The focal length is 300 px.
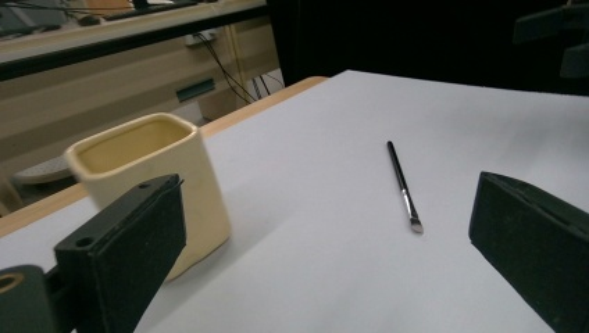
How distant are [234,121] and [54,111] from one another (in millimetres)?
1023

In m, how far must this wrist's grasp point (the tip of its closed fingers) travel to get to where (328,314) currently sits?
0.13

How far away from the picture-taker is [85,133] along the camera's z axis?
126.5 cm

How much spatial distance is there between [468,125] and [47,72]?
138.2 centimetres

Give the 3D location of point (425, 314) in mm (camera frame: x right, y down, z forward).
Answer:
(85, 96, 195)

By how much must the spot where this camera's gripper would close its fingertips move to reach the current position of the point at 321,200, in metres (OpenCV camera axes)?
(0.017, 0.027, 0.193)

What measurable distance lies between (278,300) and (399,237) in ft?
0.36

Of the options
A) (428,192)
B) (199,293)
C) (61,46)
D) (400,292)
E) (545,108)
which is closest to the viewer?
(400,292)

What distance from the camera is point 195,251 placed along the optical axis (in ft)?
0.81

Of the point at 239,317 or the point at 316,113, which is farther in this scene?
the point at 316,113

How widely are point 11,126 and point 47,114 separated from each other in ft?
0.38

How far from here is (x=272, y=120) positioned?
49.2 cm

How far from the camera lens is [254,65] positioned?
174.0cm

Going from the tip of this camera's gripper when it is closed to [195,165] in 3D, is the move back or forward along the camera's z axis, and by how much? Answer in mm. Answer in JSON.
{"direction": "forward", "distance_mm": 107}

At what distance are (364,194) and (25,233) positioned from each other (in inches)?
14.40

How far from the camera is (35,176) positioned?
4.984ft

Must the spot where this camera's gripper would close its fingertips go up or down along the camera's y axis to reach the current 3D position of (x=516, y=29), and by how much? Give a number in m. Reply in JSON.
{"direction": "up", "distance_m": 0.153}

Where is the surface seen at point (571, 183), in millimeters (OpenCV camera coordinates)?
(256, 16, 276)

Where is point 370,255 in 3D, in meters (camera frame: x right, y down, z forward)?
(0.060, 0.071, 0.240)

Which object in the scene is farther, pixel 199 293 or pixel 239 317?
pixel 199 293

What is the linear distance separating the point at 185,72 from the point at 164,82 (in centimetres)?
11.4

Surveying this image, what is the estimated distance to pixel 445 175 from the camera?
1.024 ft

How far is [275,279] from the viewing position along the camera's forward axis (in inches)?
9.17

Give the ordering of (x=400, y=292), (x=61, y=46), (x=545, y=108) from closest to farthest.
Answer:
1. (x=400, y=292)
2. (x=545, y=108)
3. (x=61, y=46)

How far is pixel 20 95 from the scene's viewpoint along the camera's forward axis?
1.07m

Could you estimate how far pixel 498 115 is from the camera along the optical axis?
40.2cm

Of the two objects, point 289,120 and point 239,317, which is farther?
point 289,120
